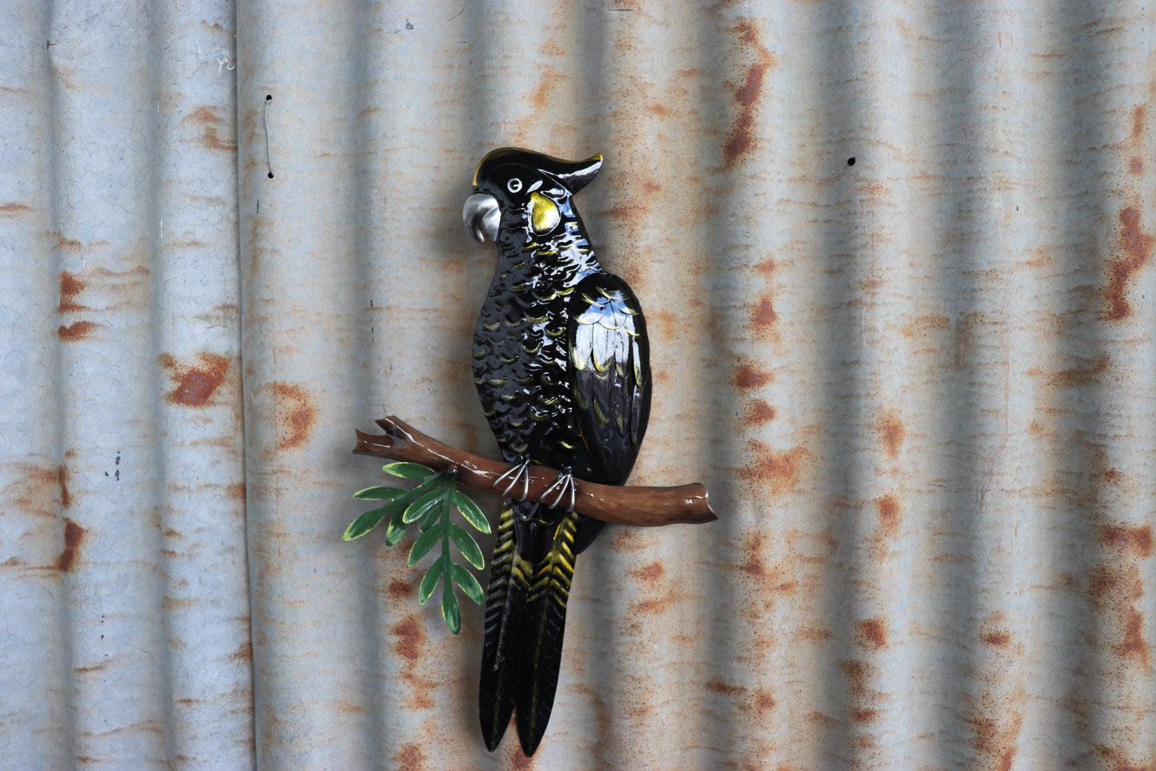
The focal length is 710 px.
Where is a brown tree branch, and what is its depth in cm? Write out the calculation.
Pixel: (541, 478)
Edge pixels: (358, 436), (711, 520)
Size in pixels = sqrt((711 - 358)^2 + (520 - 436)^2) = 363 px
Physical size ≈ 22.8 cm
Distance from the camera = focal length * physical size / size in pixels = 710 * 22.8 / 363 = 44.6 cm
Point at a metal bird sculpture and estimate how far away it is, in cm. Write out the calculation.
Pixel: (546, 411)
Edge pixels: (532, 754), (555, 161)
Size in pixels = sqrt((555 - 532)^2 + (754 - 161)^2) = 593 px
Physical size ≈ 37.2 cm
Distance from the camera = focal length * physical size / size in pixels = 710 * 37.2 / 593 = 44.5 cm
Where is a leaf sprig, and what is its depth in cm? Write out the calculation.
Pixel: (431, 532)
Edge pixels: (387, 464), (478, 604)
Size in pixels = sqrt((478 - 387)^2 + (604 - 464)^2) = 167 px
Physical size ≈ 10.7 cm
Distance from the camera = focal length * physical size / size in pixels = 710 * 10.7 / 167 = 45.5 cm
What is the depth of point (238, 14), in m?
0.508
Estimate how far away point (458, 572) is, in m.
0.459
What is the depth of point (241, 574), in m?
0.525
